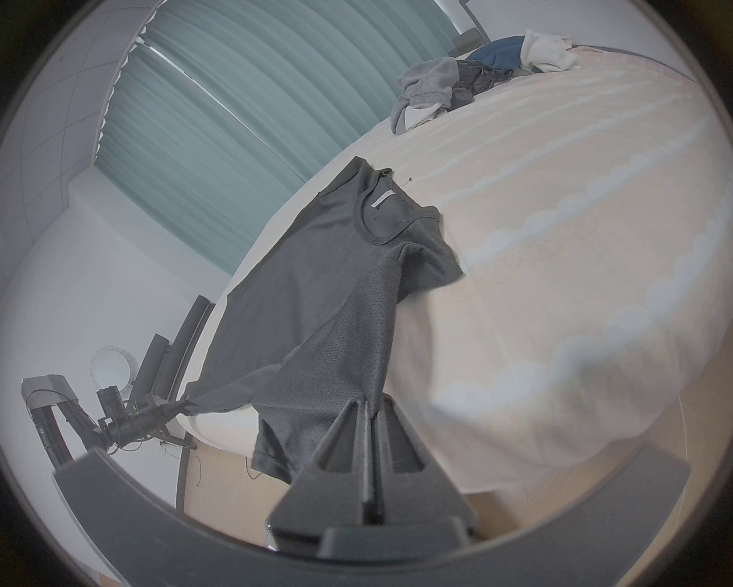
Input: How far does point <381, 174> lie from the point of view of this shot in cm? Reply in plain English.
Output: Point <381, 174> sits about 28.0 cm away.
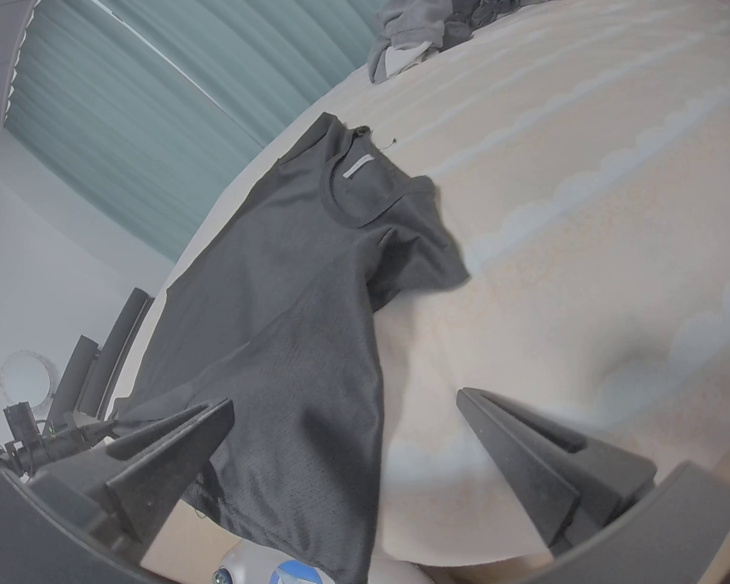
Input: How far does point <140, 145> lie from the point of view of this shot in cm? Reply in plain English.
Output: Point <140, 145> sits about 119.9 cm away.
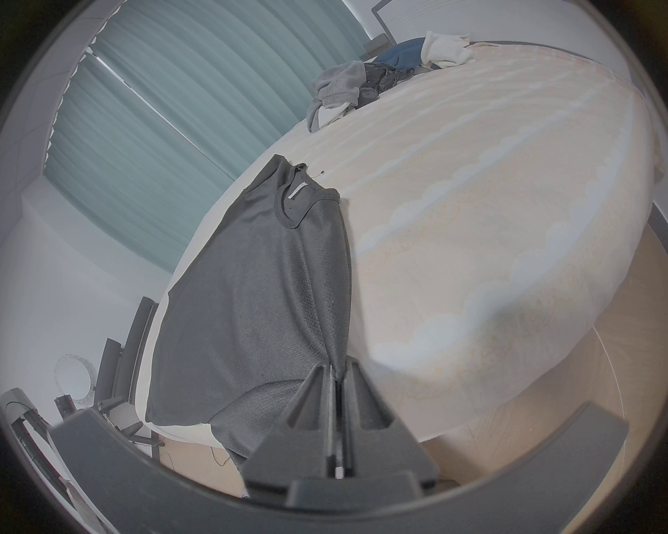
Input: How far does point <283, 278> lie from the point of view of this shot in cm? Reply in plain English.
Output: Point <283, 278> sits about 14.8 cm away.
